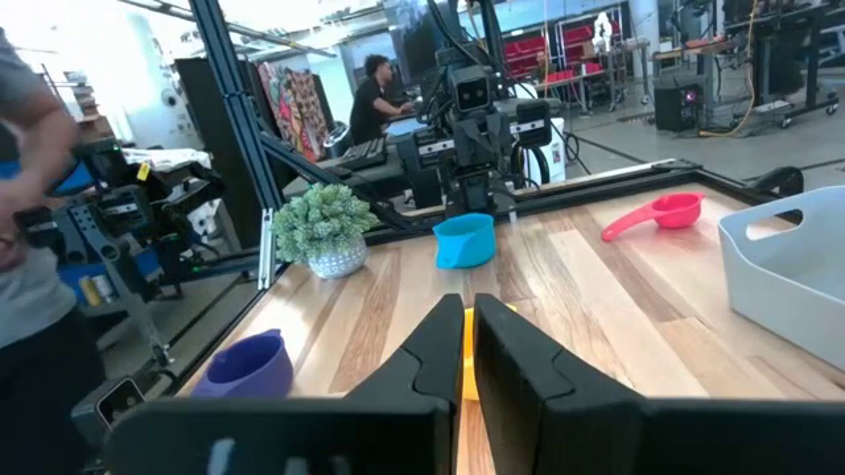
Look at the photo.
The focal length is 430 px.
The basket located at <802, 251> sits 18 inches from the gripper's fingertips.
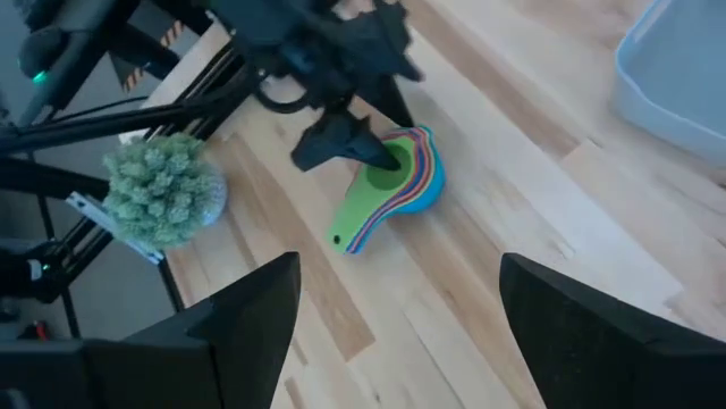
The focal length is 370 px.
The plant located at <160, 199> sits 17 inches from the gripper's fingertips.
